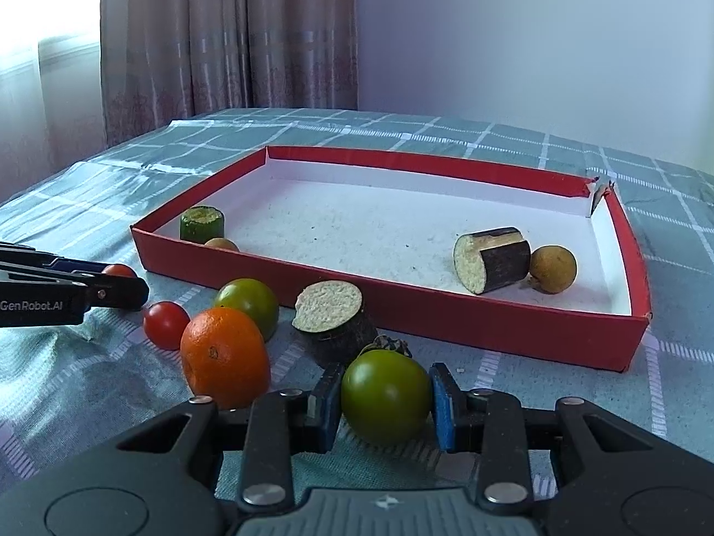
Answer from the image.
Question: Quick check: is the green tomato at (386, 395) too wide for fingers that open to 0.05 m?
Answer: no

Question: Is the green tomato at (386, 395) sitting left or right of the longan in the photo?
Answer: left

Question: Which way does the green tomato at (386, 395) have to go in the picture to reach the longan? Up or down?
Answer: up

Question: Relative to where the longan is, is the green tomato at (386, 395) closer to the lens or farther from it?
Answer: closer

